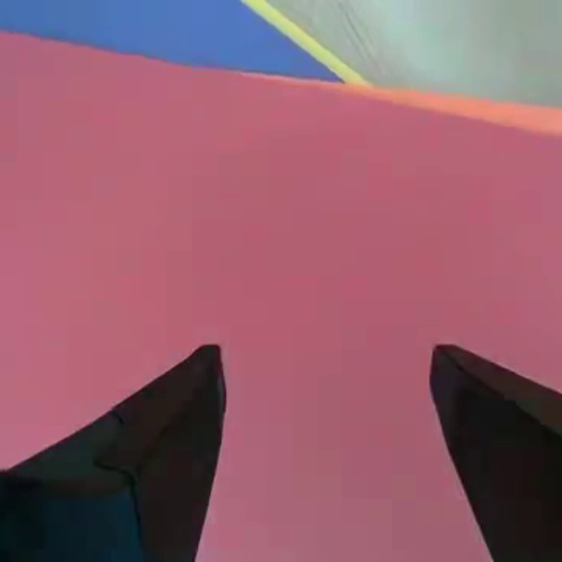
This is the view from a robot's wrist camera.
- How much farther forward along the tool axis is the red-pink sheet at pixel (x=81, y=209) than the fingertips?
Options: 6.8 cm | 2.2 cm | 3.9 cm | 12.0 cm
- 6.8 cm
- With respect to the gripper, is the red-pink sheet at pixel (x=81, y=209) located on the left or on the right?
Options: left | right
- left
